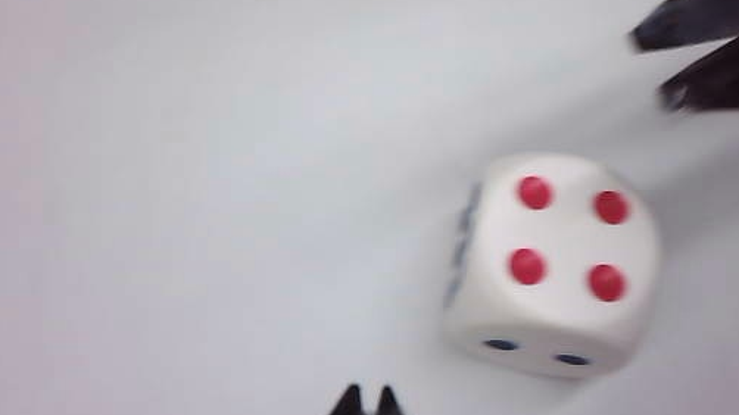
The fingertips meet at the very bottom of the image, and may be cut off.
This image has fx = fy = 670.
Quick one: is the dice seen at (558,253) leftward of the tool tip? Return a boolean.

False

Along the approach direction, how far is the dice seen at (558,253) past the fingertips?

15.0 centimetres

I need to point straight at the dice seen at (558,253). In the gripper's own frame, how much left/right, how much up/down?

Right: 5.9 centimetres; down: 9.0 centimetres

